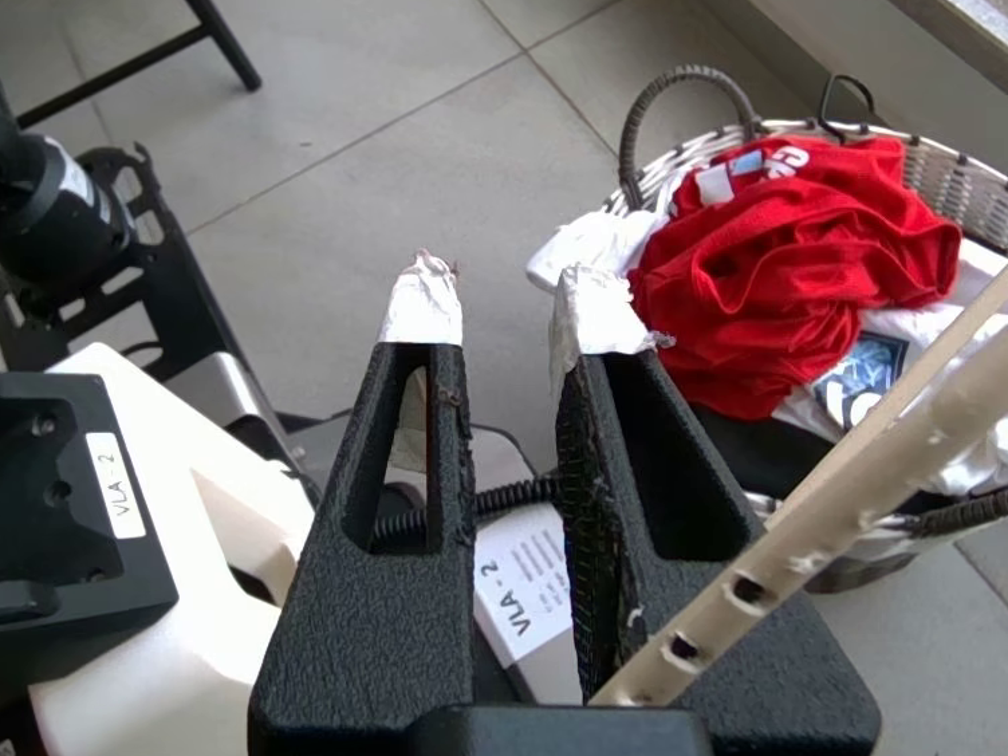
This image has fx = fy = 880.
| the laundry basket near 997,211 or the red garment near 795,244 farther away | the laundry basket |
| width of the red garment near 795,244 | 7 inches |
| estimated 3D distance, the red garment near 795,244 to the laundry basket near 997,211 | 9 inches |
